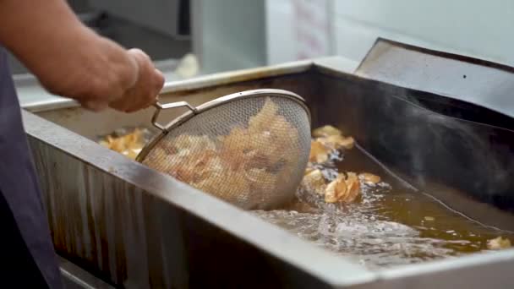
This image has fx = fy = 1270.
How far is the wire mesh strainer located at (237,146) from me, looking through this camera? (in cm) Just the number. 197.2
